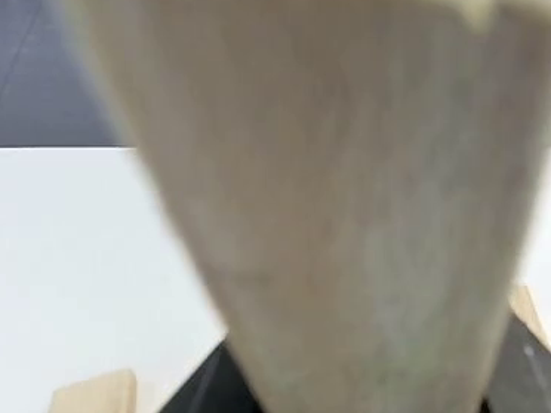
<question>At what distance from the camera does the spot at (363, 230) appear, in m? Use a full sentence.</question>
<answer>The spot at (363, 230) is at a depth of 0.040m.</answer>
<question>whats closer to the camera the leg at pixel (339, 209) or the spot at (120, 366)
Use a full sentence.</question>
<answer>From the camera's viewpoint, the closer of the leg at pixel (339, 209) and the spot at (120, 366) is the leg at pixel (339, 209).</answer>
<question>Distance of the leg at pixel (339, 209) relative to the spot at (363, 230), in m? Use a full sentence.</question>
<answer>The distance separating the spot at (363, 230) and the leg at pixel (339, 209) is roughly 0.003m.</answer>
